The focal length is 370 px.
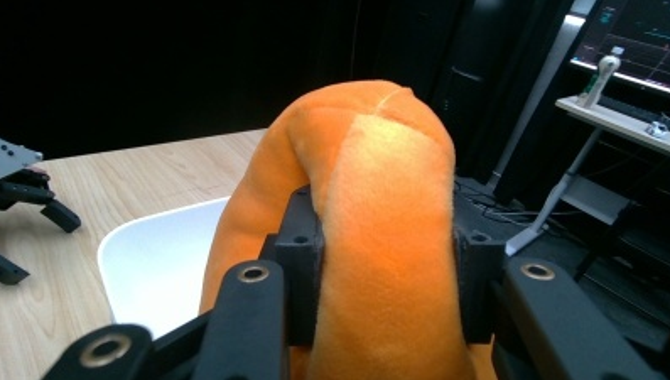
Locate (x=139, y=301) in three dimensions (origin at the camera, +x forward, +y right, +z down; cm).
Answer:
(29.2, -15.4, 8.8)

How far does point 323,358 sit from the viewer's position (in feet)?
0.22

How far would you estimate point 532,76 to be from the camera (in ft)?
6.05

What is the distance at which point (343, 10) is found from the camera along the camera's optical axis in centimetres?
145.2

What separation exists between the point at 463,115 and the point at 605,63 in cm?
68.3

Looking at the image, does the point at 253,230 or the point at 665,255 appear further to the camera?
the point at 665,255

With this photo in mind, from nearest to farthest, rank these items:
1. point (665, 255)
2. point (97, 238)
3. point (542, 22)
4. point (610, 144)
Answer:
point (97, 238) → point (665, 255) → point (610, 144) → point (542, 22)

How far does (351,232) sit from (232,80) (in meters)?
1.32

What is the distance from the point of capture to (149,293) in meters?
0.30

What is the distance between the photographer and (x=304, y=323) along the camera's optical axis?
7.0cm

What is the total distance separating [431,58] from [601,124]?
684 millimetres

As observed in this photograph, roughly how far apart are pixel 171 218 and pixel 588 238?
205.5 centimetres

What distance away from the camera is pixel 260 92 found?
138.8cm

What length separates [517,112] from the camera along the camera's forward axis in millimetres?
1947

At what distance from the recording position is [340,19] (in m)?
1.47

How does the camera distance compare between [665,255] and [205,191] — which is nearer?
[205,191]

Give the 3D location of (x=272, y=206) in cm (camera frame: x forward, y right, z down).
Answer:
(10.3, -1.7, 0.5)

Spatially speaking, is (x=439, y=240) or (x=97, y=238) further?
(x=97, y=238)

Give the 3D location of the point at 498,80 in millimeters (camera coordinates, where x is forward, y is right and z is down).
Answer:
(1923, 874, -586)

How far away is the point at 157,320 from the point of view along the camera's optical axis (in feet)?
1.00

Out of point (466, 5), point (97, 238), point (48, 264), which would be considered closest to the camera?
point (48, 264)

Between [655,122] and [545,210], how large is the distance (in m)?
0.65

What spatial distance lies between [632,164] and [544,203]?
436 mm
